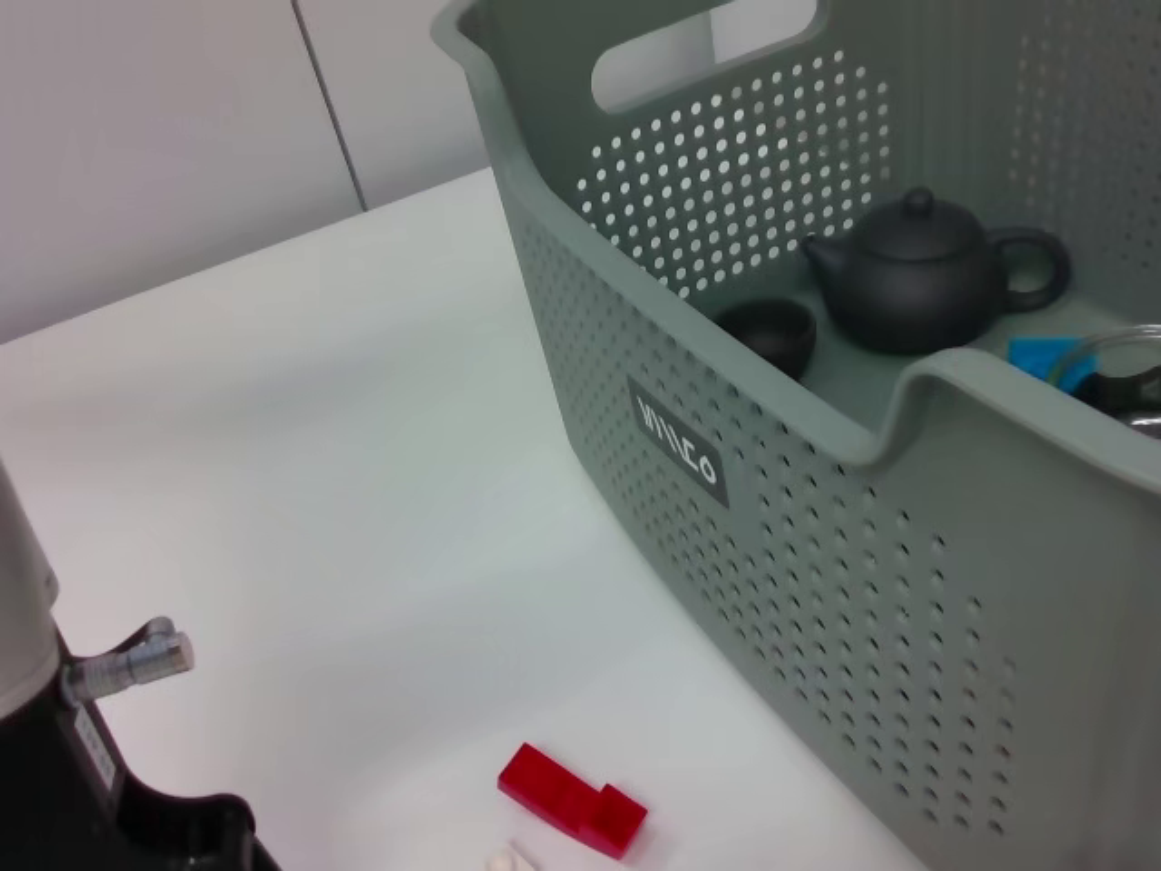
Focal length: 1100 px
Camera distance of the red block? Reply in plain English.
The red block sits about 35.4 centimetres away.
How wide must the gripper open to fit around the red block? Reply in plain English.
Maybe 1.7 centimetres.
Checking: how far is the small dark teacup from my camera right now? Reply in plain English.
51.0 centimetres or so.
What's the overall length of the red block? Reply in plain English.
Looks like 5.0 centimetres.
Is the dark teapot's width under 7 centimetres?
No.
Tell me the distance from the viewpoint to the storage bin. Reply in plain English.
About 30.7 centimetres from the camera.
What's the depth of the dark teapot in this frame? Reply in plain English.
48.1 centimetres or so.
